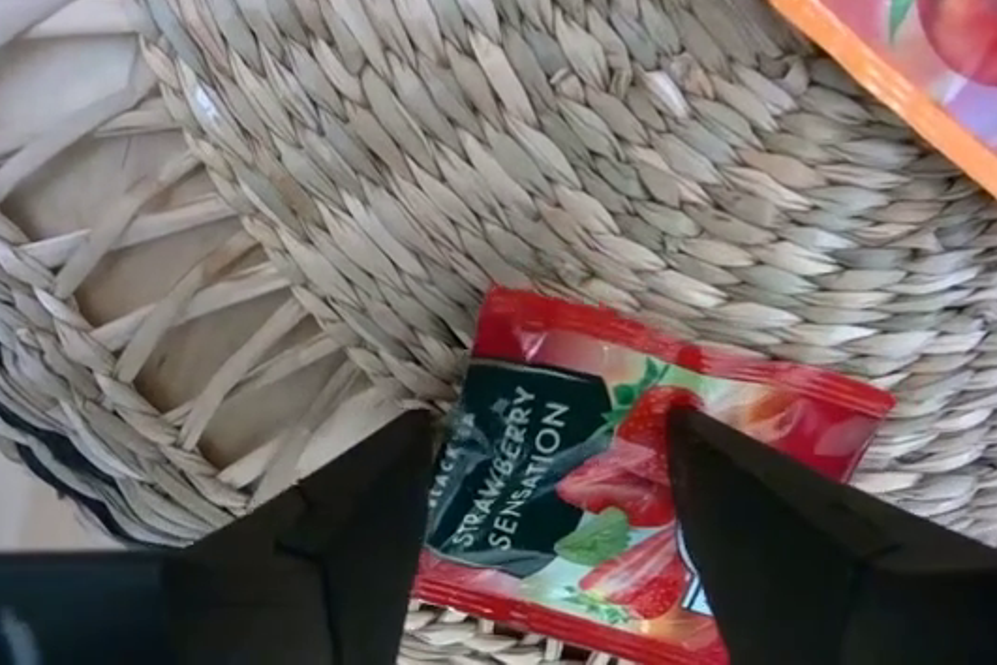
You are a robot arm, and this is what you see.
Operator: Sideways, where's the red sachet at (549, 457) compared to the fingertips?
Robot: left by 0.2 centimeters
